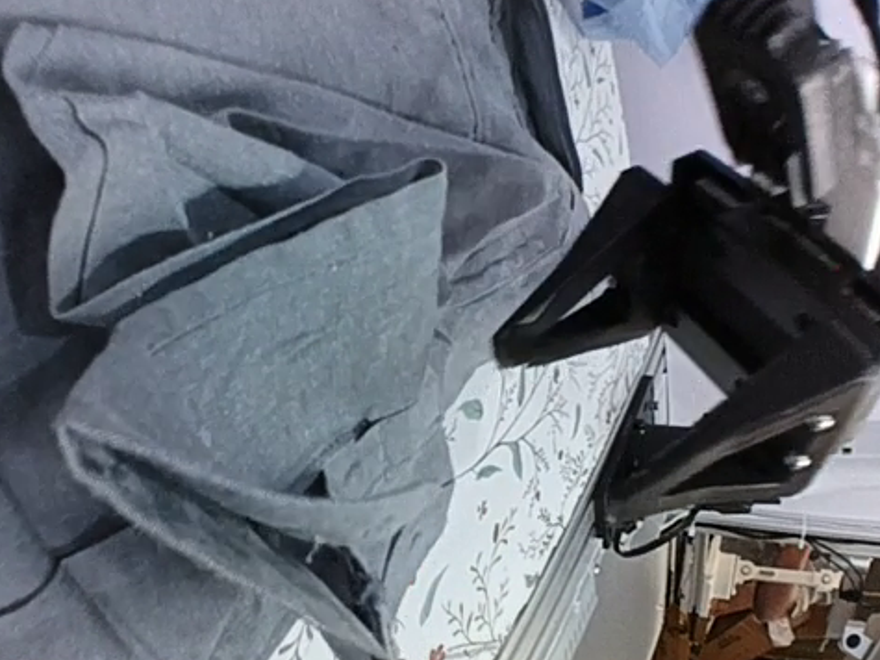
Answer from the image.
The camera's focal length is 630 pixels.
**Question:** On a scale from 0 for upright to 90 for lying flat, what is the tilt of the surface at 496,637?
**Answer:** 90°

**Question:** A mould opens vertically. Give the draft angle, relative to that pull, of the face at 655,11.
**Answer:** 46°

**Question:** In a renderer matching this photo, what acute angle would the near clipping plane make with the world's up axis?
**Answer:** 30°

